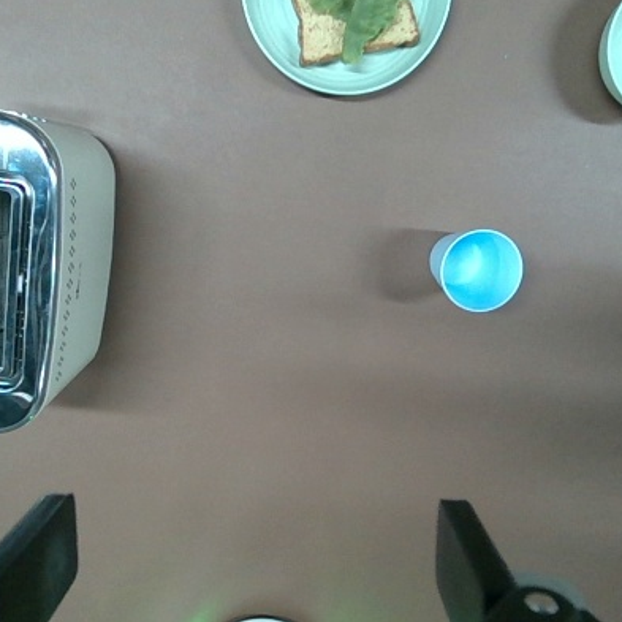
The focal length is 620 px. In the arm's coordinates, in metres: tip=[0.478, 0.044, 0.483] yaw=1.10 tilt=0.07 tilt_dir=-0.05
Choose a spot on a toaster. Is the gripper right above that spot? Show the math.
Toaster: at (18, 184)
Going straight down, the gripper lands at: (273, 290)
Gap right in the image ~ -0.181 m
Gap up in the image ~ 0.106 m
Image right, in the arm's axes = (cos(yaw), sin(yaw)) = (cos(1.10), sin(1.10)) = (0.454, 0.891)
Image up, in the arm's axes = (-sin(yaw), cos(yaw)) = (-0.891, 0.454)
Move = gap right * image right + gap up * image up = -0.181 * (0.454, 0.891) + 0.106 * (-0.891, 0.454) = (-0.177, -0.113) m
Goal = tip + move = (0.478, 0.044) + (-0.177, -0.113) = (0.301, -0.069) m
Distance to move = sqrt((-0.177)**2 + (-0.113)**2) = 0.210 m
Lined up (within 0.02 m)? 0.210 >= 0.02, so no
